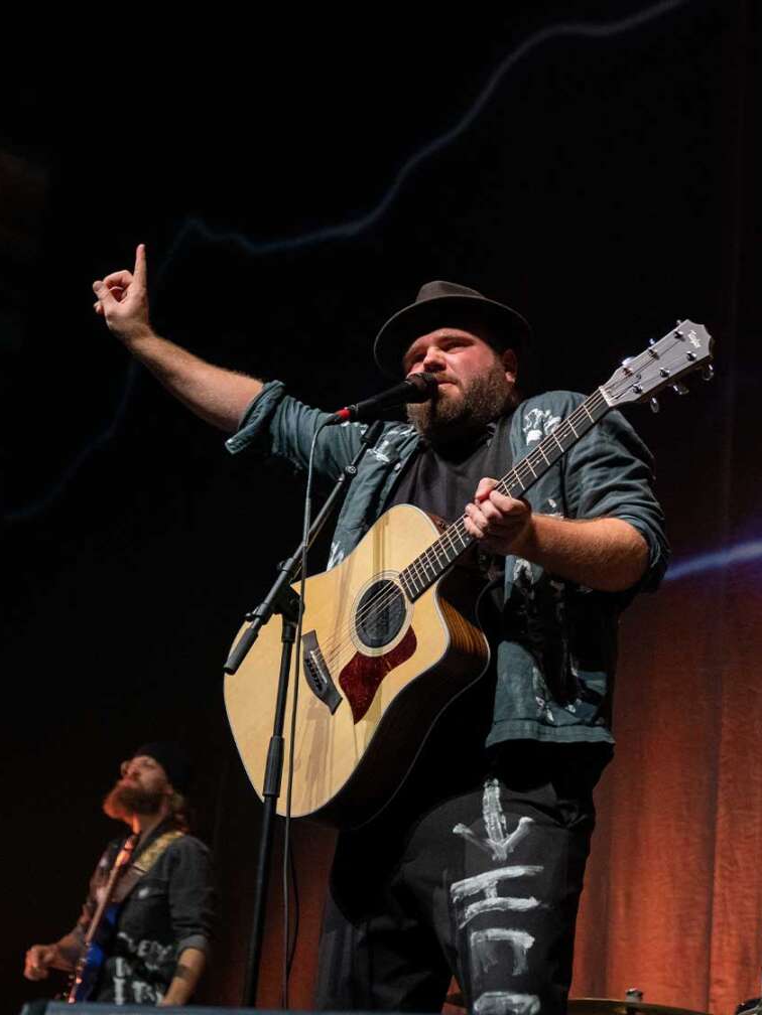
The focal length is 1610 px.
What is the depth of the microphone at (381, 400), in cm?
282.8
